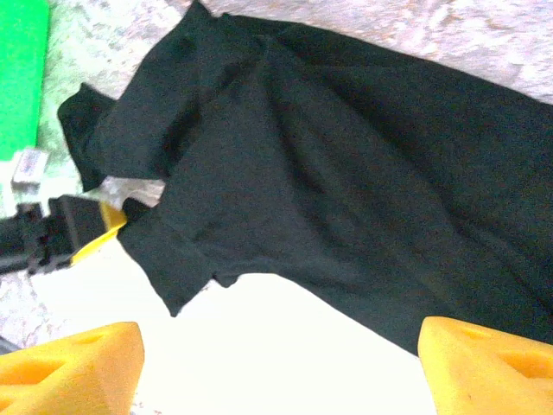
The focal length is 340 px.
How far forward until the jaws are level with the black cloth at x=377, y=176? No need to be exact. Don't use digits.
Fourteen centimetres.

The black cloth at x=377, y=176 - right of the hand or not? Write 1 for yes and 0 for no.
1

